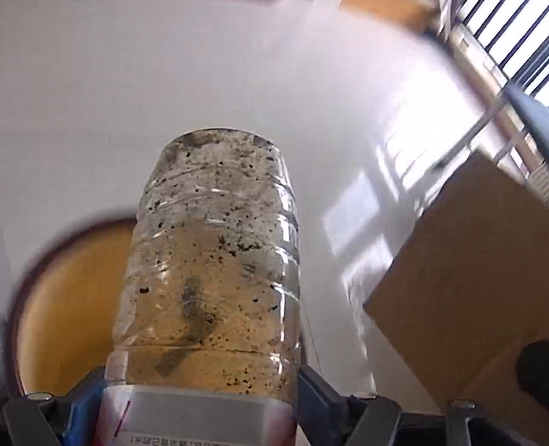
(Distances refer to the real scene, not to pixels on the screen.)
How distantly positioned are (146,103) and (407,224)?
82.7 cm

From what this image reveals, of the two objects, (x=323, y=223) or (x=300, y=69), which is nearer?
(x=323, y=223)

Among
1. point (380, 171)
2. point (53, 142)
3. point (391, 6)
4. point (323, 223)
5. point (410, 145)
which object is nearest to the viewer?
point (53, 142)

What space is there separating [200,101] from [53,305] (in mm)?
982

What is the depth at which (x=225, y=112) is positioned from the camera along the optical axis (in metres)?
1.254

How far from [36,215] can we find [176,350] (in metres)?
0.870

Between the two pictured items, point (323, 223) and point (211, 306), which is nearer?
point (211, 306)

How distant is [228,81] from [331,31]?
0.767m

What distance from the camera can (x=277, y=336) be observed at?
0.119 meters

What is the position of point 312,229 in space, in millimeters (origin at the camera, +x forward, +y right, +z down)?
(1137, 97, 17)

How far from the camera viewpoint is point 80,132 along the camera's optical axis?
1.008 meters

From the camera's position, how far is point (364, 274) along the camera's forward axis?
3.703 feet

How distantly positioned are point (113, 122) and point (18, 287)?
865mm

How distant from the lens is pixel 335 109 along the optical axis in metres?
1.496

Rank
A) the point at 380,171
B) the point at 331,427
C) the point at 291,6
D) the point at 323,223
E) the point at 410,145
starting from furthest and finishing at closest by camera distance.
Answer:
the point at 291,6 → the point at 410,145 → the point at 380,171 → the point at 323,223 → the point at 331,427

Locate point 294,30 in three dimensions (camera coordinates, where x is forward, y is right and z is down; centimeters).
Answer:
(172.7, 10.1, -78.8)

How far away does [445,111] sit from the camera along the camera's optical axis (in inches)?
74.98

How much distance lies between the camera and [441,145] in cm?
169.2

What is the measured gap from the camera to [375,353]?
1.013m

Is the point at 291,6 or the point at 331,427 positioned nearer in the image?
the point at 331,427

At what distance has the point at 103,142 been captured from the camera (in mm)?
1018

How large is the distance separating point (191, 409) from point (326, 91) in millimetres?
1541

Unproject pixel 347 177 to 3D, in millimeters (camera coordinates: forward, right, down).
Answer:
(1313, 218, -133)
